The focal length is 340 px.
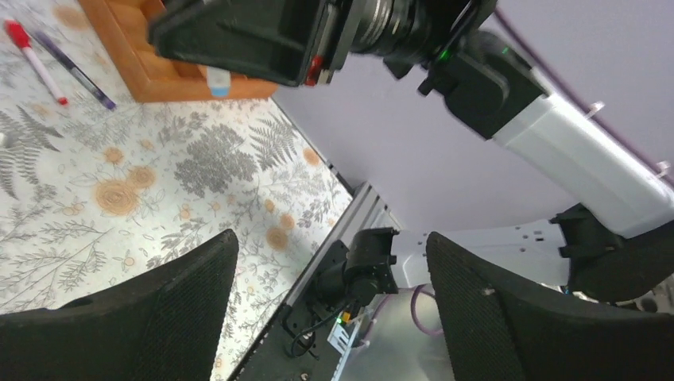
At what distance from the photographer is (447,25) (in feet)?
0.855

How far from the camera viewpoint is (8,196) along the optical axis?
0.317m

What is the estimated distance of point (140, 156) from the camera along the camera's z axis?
42.7cm

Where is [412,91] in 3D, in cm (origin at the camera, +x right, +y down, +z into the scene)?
(14.2, -19.9, 66.0)

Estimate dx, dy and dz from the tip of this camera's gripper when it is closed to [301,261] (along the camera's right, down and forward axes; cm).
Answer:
(-5.6, 8.7, 38.7)

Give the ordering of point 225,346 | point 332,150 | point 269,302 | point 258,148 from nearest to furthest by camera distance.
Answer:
point 225,346, point 269,302, point 258,148, point 332,150

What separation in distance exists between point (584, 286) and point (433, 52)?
291 mm

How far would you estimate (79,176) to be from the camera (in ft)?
1.203

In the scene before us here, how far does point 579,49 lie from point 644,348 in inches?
24.71

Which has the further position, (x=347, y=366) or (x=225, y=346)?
(x=347, y=366)

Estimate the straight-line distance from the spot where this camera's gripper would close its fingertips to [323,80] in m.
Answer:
0.113

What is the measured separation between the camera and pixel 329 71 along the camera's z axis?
21.4 centimetres

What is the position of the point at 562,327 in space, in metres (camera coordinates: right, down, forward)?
(0.040, 0.024, 0.061)

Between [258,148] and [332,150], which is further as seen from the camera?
[332,150]

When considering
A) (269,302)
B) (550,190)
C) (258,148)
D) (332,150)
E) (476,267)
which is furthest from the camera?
(332,150)

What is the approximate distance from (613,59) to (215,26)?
0.599 m

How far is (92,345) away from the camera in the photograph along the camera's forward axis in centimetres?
6.0

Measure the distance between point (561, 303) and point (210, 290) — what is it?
10.2 centimetres

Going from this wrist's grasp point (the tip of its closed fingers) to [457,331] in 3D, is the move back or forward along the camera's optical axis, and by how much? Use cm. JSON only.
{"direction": "back", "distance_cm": 3.7}

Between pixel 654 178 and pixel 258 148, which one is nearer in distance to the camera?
pixel 654 178

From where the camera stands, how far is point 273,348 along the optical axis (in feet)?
1.418

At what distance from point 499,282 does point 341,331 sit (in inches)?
18.79

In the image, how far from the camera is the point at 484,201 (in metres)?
0.717

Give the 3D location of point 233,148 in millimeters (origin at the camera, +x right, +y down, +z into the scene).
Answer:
(-169, -74, 545)

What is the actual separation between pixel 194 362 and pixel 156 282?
0.104ft

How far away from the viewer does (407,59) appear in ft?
0.875

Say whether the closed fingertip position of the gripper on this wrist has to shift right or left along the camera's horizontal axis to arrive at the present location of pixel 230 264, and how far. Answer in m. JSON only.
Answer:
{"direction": "left", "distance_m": 0.042}
